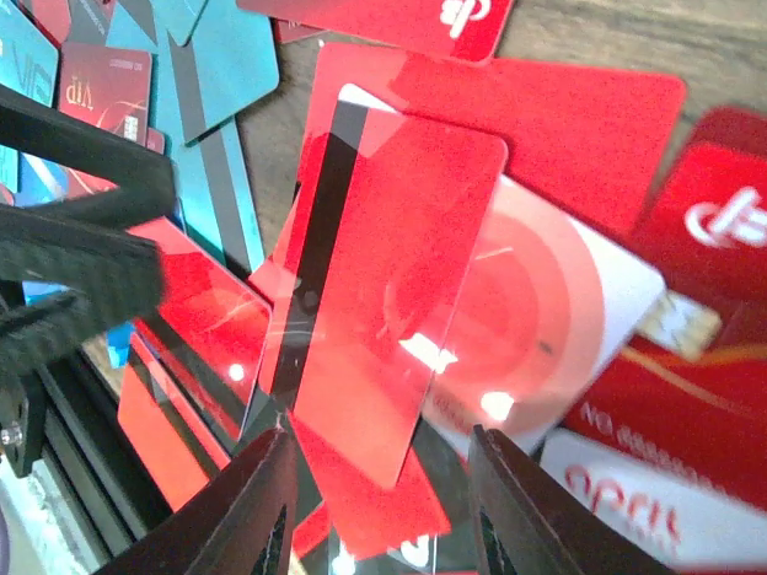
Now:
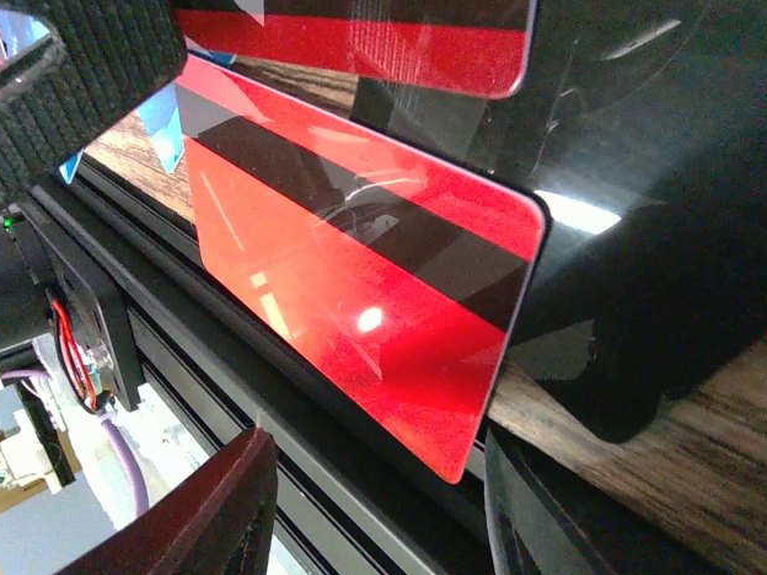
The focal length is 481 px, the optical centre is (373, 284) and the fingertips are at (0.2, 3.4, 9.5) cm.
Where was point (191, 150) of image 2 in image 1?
[130, 369]
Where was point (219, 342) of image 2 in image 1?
[114, 455]
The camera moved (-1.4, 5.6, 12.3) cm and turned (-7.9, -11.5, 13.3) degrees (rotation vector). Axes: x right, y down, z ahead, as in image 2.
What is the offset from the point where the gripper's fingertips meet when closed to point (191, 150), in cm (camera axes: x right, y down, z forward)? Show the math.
In image 1: (130, 369)
Lens distortion: small
Corrected for the turn = (130, 369) rotated by (7.9, 11.5, -13.3) degrees = (260, 337)
Parallax in y = 337 - 150 = 187 px
Pixels from centre = 337 - 284 = 53 px
Depth = (focal length · move down - pixels from centre · move ahead) / parallax = (481 · 5.6 - 53 · 12.3) / 187 = (2693.6 - 651.9) / 187 = 2041.7 / 187 = 10.9 cm
Right of the camera = (x - centre x) · depth / focal length = (191 - 373) · 10.9 / 481 = -4.1 cm
Down from the camera = (y - centre y) · depth / focal length = (150 - 284) · 10.9 / 481 = -3.0 cm
From the fingertips = (right, down, depth) - fingertips = (-4.1, -3.0, 10.9) - (0.2, 3.4, 9.5) = (-4.3, -6.4, 1.4) cm
If I closed now, would that point be between the fingertips? no
